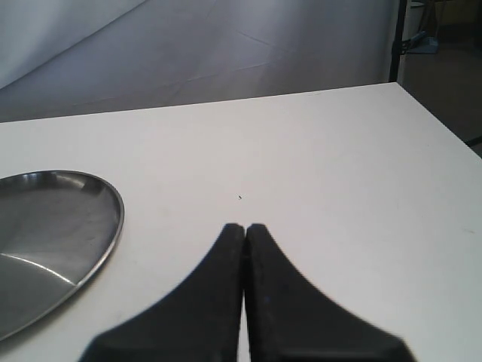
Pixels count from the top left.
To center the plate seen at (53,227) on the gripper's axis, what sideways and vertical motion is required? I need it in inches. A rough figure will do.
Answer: Left: 8 in; down: 5 in
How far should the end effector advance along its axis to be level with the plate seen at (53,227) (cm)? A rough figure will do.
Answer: ~26 cm
